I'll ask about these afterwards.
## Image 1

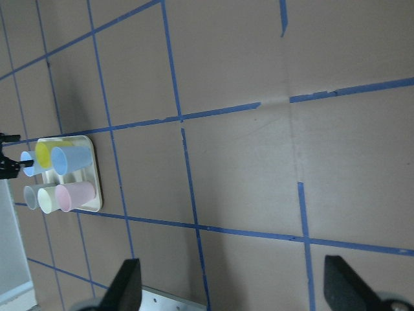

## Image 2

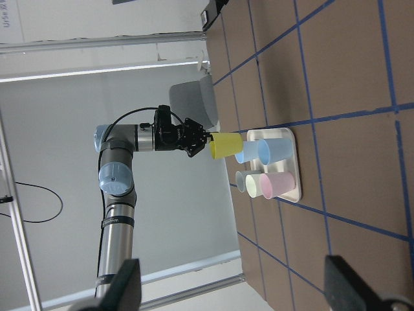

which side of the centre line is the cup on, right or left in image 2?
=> Right
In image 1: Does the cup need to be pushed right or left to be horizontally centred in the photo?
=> Right
